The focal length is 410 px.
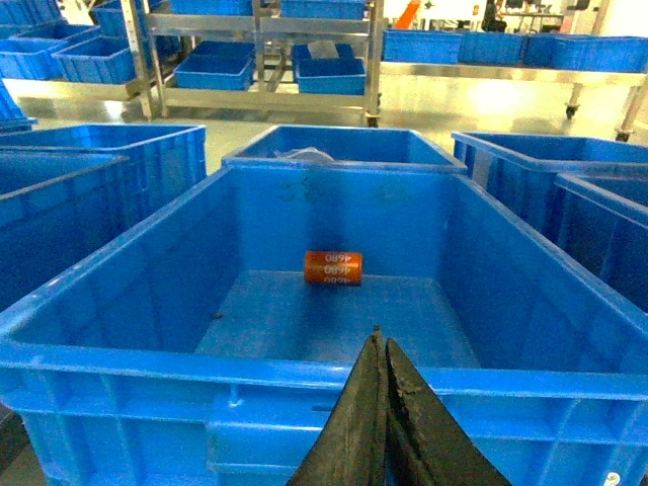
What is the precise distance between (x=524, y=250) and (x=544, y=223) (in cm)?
30.2

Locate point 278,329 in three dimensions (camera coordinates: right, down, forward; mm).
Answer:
(-62, 91, 479)

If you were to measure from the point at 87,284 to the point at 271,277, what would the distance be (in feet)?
1.14

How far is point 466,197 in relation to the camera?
0.48m

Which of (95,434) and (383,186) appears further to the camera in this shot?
(383,186)

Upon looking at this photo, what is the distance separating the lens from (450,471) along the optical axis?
6.2 cm

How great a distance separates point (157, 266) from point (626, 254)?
18.11 inches

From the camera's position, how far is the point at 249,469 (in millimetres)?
173

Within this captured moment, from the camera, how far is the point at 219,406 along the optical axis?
6.74 inches

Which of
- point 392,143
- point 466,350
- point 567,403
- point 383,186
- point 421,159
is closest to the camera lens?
point 567,403

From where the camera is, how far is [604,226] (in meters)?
0.46

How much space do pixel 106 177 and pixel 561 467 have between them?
1.875 ft

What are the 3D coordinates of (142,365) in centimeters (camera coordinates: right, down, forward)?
(-7.7, 4.6, 16.5)

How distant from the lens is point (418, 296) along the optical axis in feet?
1.81

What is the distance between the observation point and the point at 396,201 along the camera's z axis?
1.819 ft

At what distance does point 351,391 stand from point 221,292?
45.8 cm

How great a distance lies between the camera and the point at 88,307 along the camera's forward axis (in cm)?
24.2

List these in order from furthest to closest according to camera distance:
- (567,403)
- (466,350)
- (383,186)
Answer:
(383,186) > (466,350) > (567,403)

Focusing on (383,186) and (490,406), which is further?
(383,186)

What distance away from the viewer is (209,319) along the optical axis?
0.47 meters

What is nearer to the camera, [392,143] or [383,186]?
[383,186]

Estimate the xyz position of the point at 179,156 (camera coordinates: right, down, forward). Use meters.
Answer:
(-0.318, -0.202, 0.851)

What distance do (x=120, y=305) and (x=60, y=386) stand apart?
0.11 m
